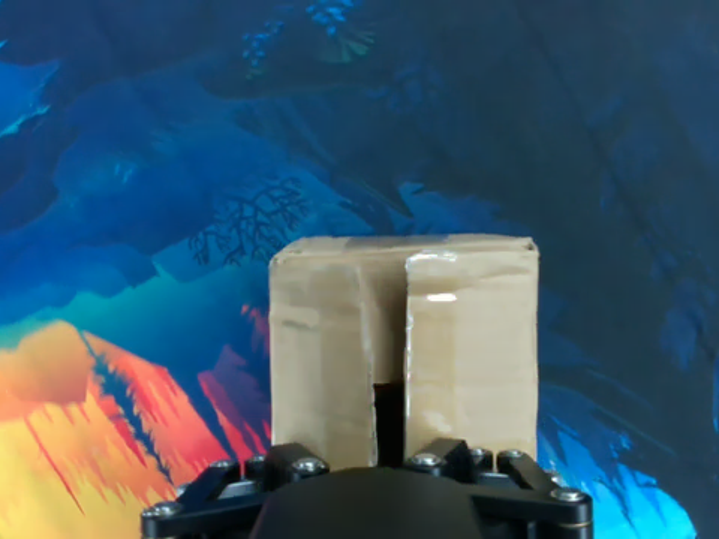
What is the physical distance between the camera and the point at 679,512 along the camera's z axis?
0.422 metres

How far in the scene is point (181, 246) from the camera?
0.416m

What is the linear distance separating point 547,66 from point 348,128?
12.5cm

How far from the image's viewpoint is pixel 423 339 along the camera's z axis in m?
0.220

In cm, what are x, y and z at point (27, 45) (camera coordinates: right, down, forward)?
(-19.8, -13.3, 41.0)

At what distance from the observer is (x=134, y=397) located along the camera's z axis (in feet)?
1.383

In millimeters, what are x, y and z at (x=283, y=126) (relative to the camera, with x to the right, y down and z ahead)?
(-46, -86, 411)

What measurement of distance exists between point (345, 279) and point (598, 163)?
25.1cm

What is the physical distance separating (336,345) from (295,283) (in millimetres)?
24

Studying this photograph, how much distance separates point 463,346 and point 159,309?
25.1cm

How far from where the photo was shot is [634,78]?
1.332 ft

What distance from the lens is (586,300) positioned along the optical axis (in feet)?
1.360

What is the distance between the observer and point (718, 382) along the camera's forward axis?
41.7 cm

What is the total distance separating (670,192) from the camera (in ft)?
1.345

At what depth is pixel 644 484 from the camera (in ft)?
1.383

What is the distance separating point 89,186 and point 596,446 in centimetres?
35.1

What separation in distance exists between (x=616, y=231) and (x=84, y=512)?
1.223 feet

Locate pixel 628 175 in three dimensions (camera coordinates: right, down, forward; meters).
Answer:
(0.163, -0.057, 0.410)
